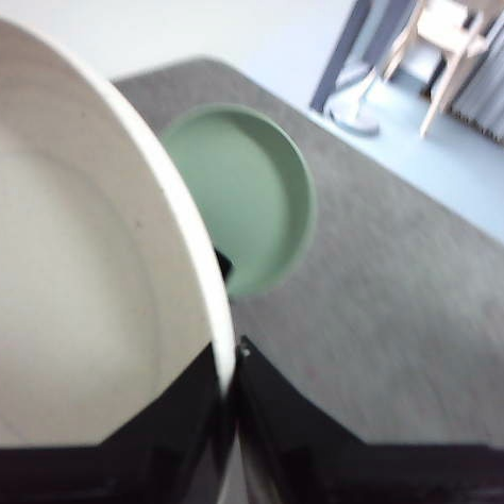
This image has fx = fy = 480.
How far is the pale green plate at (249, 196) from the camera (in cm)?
48.3
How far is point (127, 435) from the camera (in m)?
0.082
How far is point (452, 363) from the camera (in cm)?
57.3
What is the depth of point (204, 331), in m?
0.139
